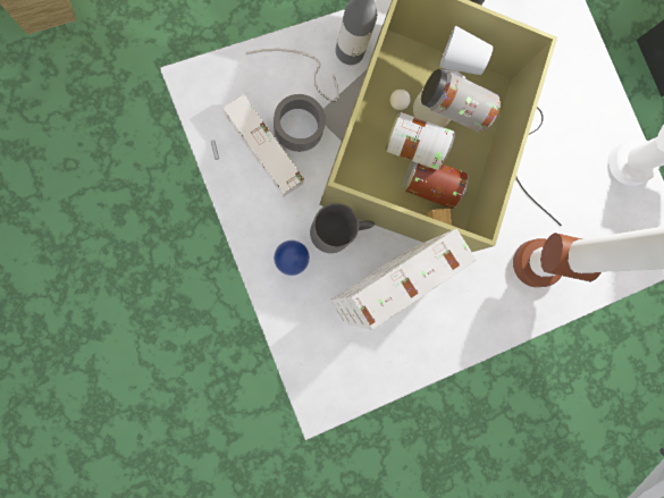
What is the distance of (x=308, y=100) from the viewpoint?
3.293 ft

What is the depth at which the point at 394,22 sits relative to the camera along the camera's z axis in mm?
1053

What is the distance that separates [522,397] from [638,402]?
0.470m

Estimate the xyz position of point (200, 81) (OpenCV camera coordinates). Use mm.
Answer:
(-256, -326, 1035)

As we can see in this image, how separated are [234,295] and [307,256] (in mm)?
983

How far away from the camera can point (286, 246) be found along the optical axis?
958mm

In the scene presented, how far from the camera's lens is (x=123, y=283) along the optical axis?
1854 millimetres

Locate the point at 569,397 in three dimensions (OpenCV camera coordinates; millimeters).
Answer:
(899, 564, 1984)

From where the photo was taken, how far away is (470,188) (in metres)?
1.069

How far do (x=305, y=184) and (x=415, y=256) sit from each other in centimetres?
36.2

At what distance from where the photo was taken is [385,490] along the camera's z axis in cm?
187.3

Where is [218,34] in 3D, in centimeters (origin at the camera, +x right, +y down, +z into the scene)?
(-42.3, -80.0, 198.8)

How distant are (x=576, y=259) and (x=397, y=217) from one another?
0.304 m

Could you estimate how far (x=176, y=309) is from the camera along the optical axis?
1.863 m

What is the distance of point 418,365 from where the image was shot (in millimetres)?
1021

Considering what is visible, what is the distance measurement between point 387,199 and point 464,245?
0.316 m

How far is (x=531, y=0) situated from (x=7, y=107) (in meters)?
1.732

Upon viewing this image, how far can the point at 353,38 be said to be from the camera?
3.173 feet
